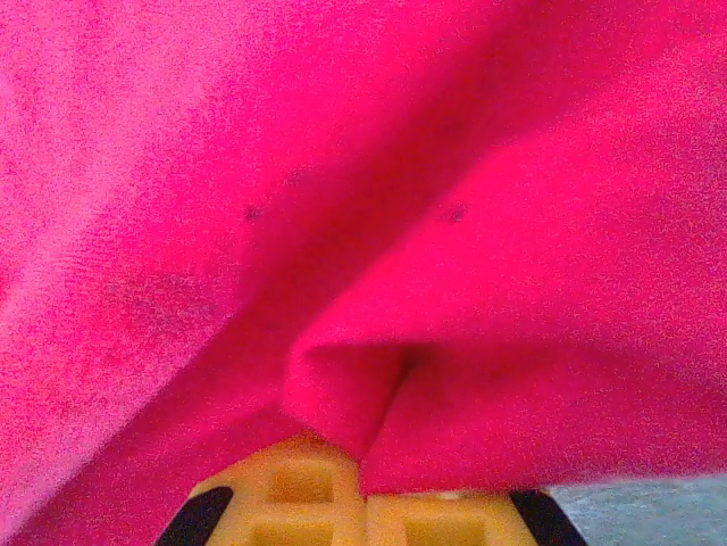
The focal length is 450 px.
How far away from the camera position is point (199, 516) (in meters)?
0.057

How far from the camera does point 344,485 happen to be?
6.5 cm

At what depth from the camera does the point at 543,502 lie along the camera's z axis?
0.196 feet

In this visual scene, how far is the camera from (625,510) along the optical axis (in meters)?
0.105

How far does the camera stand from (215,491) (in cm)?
6.2

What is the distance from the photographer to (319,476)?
0.070 m

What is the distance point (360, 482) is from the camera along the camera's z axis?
0.065 meters

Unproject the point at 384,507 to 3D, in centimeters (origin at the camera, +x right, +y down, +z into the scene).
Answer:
(0.2, 3.2, 5.9)

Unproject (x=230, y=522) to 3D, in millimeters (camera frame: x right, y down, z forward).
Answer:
(-18, 32, 56)

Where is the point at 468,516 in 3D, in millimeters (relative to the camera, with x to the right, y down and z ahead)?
(13, 32, 58)

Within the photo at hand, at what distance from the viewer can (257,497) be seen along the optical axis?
62mm

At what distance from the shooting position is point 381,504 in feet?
0.196
